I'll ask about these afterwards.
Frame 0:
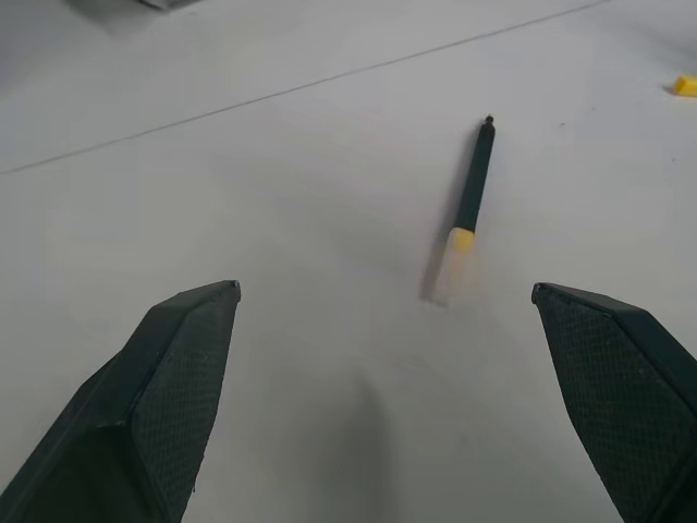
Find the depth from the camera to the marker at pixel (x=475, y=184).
206 mm
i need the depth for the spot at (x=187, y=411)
71 mm
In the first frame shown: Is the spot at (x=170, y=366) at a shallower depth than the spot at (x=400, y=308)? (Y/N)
Y
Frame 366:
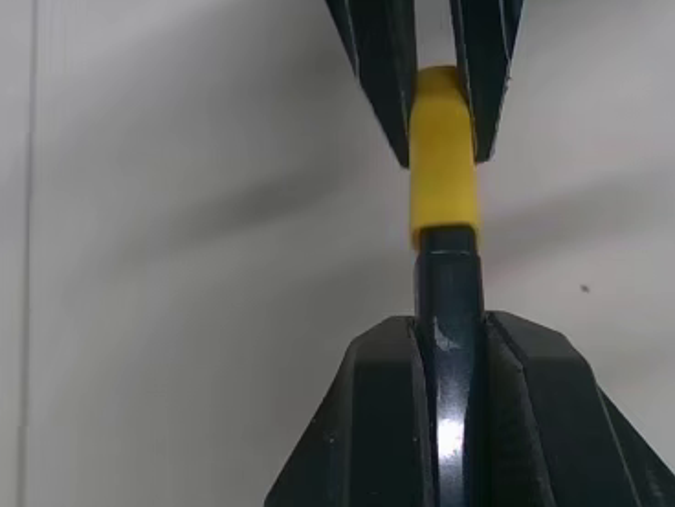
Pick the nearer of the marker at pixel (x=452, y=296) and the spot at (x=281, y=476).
The spot at (x=281, y=476)
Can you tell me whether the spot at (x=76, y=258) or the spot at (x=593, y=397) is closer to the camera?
The spot at (x=593, y=397)
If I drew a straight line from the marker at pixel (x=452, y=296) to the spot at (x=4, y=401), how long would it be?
179 mm
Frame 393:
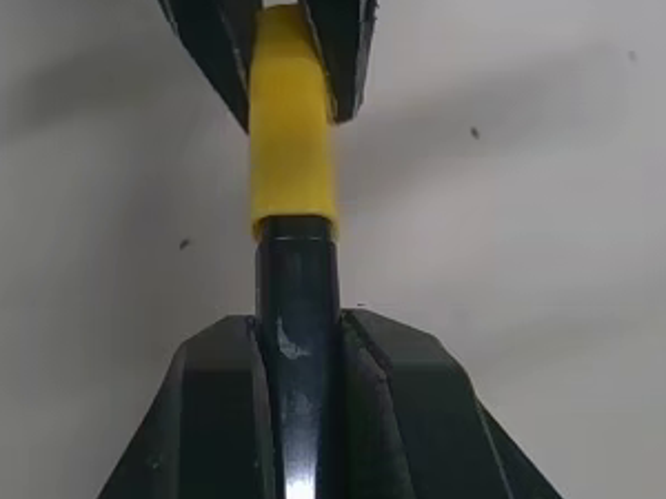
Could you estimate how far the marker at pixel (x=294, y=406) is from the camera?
88 mm
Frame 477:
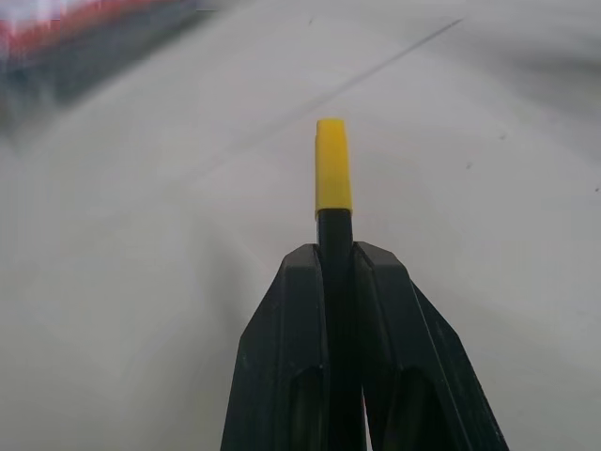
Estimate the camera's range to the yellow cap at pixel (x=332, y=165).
102 mm
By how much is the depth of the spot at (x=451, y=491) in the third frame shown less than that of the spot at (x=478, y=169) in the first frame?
145 mm
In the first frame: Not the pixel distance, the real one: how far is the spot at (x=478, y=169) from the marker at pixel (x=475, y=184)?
11 mm
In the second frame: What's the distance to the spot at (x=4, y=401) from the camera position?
225 mm
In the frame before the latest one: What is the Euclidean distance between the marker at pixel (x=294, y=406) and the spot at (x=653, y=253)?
80 mm
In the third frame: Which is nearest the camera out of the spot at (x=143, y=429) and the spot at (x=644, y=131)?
The spot at (x=143, y=429)
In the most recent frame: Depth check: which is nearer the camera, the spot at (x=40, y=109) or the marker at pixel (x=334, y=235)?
The marker at pixel (x=334, y=235)
